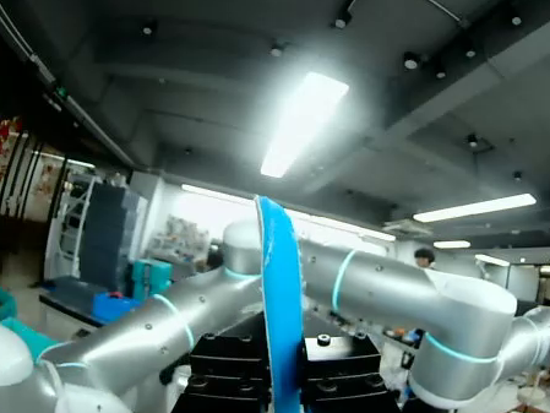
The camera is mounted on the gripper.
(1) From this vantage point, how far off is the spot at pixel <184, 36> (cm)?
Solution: Roughly 210.9 cm
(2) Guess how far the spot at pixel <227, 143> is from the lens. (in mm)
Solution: Roughly 4105 mm
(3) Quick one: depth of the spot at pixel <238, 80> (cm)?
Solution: Roughly 251.0 cm
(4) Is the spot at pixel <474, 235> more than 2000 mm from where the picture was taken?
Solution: Yes
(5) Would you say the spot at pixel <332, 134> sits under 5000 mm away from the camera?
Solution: Yes
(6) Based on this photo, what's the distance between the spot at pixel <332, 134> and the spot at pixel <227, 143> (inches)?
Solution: Roughly 71.8 in
